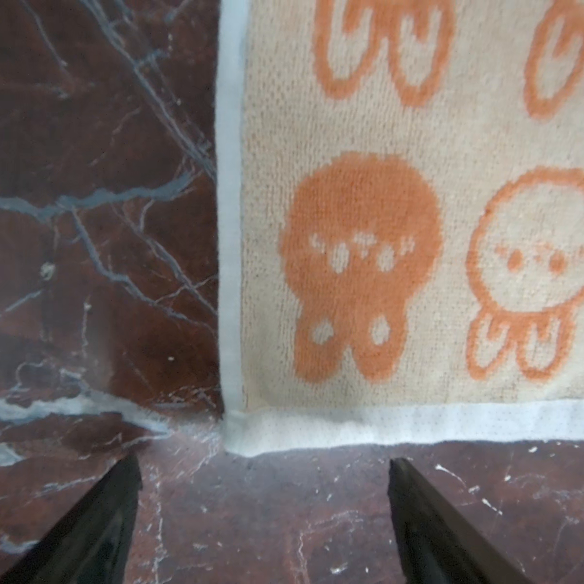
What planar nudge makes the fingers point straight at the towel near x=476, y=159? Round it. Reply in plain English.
Getting the TCP in line with the towel takes 6 cm right and 8 cm up.

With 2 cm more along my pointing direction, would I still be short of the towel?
Yes

